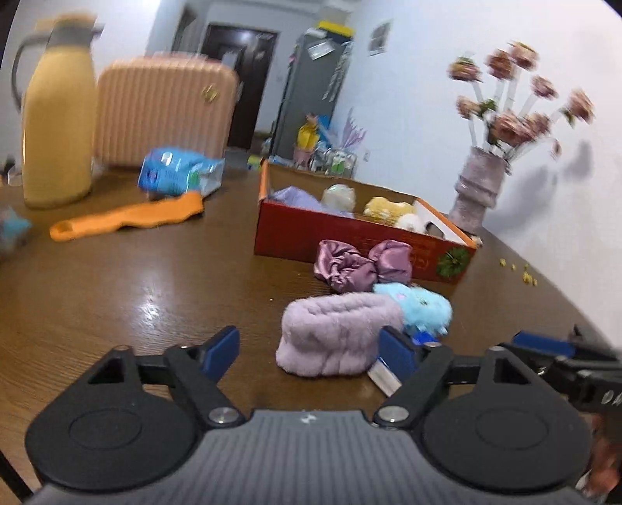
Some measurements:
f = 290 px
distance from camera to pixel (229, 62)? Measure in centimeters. 363.8cm.
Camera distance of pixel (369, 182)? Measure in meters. It's about 1.880m away.
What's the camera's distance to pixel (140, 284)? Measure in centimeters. 24.6cm or so.
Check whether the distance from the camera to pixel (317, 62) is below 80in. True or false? false
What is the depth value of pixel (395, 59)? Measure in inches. I'd say 63.2in.
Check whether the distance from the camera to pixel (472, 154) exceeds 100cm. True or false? false
